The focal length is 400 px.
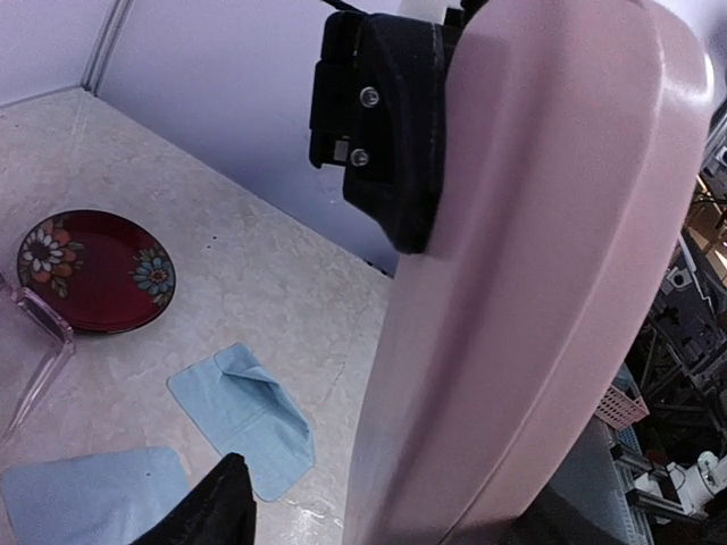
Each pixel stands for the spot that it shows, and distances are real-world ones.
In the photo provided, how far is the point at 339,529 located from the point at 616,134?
340 millimetres

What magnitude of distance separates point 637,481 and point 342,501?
2.273 ft

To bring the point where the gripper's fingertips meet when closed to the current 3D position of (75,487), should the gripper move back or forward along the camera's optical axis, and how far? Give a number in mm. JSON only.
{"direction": "forward", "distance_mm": 97}

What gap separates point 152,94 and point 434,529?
30.71 inches

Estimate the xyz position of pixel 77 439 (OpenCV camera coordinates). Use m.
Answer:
(-0.203, 0.118, 0.216)

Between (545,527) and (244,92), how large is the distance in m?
0.688

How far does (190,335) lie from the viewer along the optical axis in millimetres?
351

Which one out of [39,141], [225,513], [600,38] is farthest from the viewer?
[39,141]

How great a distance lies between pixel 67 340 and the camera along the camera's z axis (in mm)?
248

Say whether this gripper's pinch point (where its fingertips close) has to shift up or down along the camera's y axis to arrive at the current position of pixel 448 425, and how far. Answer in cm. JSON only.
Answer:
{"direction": "up", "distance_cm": 2.8}

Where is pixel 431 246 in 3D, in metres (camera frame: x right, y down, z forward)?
(0.012, -0.005, 0.072)

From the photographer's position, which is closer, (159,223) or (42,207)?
(42,207)

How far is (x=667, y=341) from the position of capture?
10.272 ft

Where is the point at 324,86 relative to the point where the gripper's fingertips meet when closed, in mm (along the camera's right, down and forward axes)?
(-15, -116, 36)

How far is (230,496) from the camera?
7.9cm

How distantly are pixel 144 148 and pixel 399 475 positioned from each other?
618mm

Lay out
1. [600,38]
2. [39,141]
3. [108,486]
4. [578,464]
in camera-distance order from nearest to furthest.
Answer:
[600,38] < [108,486] < [39,141] < [578,464]

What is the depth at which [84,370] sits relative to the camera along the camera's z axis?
25.8cm

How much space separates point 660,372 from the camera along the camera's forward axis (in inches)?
115.27

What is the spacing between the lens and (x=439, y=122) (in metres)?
0.072

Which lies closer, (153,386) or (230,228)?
(153,386)

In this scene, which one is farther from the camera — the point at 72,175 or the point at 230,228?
the point at 230,228

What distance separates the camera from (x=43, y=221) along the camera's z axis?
30.1 centimetres

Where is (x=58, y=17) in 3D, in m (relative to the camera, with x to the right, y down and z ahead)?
(-0.476, -0.397, 0.403)

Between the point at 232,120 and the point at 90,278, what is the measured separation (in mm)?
415

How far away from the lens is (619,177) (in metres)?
0.041

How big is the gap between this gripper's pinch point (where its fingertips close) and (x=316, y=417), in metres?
0.292
